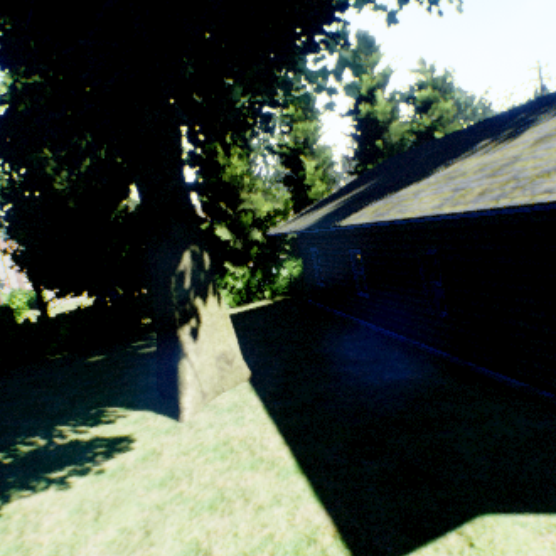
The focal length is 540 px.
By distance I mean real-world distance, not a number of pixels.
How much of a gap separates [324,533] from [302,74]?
51.6 feet

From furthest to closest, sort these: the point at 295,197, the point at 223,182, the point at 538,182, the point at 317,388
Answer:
1. the point at 295,197
2. the point at 223,182
3. the point at 317,388
4. the point at 538,182

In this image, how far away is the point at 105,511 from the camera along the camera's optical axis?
8557 mm

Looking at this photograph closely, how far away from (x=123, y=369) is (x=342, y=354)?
8.43 metres

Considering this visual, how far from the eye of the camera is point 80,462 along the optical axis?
10.9 meters

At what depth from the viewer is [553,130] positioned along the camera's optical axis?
33.4 feet

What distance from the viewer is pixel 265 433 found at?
10512mm

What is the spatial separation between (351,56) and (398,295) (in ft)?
28.8

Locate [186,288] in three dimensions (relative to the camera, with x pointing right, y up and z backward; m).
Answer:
(-2.31, -0.31, -13.40)

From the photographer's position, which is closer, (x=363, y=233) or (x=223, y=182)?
(x=363, y=233)

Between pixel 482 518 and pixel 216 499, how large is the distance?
154 inches

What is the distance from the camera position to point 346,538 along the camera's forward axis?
6.59 meters

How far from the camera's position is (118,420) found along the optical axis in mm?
13285

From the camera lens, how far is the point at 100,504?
8834 millimetres

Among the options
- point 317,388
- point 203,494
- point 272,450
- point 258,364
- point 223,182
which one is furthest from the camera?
point 223,182

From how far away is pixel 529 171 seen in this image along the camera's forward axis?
832 cm

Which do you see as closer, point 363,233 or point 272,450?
point 272,450

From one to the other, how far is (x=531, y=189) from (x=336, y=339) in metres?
10.5

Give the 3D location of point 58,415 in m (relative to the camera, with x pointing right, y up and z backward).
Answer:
(-6.22, -3.90, -14.88)

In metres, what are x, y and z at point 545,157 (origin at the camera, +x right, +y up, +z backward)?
(4.14, 1.84, -8.59)

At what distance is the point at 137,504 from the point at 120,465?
193 centimetres

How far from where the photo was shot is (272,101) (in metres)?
18.9

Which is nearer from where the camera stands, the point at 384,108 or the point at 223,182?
the point at 223,182
